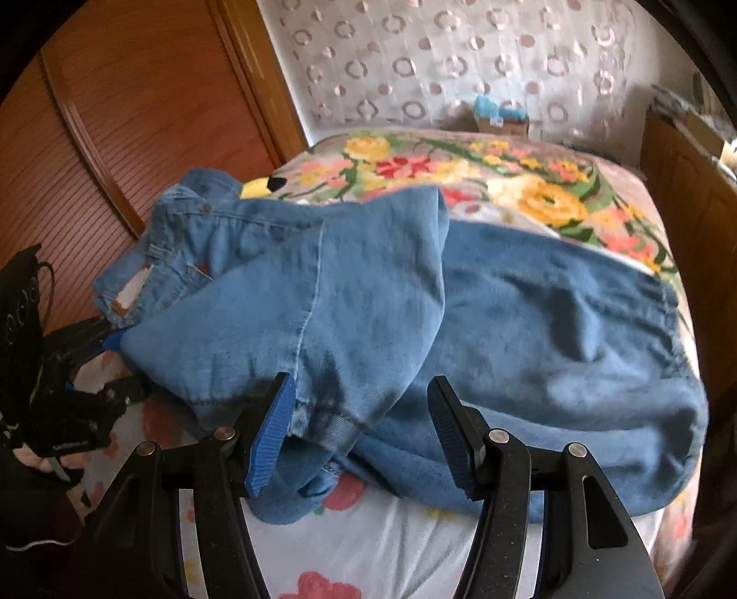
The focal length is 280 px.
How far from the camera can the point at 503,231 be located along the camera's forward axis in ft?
0.73

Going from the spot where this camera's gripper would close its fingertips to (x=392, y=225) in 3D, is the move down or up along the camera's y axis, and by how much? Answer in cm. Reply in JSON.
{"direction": "up", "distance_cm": 9.2}

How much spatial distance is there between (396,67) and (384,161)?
39.52 inches

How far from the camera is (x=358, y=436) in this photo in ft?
0.43

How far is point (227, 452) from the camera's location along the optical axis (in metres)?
0.07

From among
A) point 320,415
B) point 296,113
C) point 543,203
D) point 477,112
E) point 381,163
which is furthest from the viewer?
point 296,113

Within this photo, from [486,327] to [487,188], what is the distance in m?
0.73

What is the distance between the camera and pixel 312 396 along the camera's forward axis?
14.1 centimetres

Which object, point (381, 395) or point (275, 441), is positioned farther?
point (381, 395)

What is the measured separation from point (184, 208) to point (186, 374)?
0.20m

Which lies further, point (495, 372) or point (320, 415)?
point (495, 372)

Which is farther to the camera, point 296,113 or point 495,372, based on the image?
point 296,113

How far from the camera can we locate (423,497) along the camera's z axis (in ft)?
0.37

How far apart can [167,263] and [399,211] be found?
0.25 metres

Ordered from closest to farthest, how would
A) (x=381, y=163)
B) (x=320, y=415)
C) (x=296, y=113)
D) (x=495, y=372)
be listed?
(x=320, y=415) < (x=495, y=372) < (x=381, y=163) < (x=296, y=113)

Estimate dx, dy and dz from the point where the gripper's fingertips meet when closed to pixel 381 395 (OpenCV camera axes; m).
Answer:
(0.009, 0.009, 0.006)

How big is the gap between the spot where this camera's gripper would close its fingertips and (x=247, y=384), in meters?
0.06

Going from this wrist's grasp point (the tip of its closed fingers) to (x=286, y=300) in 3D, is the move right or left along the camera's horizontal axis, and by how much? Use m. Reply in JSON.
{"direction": "left", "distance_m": 0.049}

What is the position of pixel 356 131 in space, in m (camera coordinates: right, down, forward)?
(-0.020, -0.828, 1.173)

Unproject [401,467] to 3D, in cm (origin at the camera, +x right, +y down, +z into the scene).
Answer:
(2.0, 7.8, 11.8)

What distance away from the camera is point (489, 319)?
18.3 cm

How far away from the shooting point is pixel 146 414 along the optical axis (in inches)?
7.96

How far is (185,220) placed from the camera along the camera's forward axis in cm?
25.0

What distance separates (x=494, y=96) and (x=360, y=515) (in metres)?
1.94

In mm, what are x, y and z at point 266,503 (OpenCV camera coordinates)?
(-53, 112, 124)

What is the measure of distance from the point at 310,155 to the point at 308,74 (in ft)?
3.60

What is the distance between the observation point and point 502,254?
21.1cm
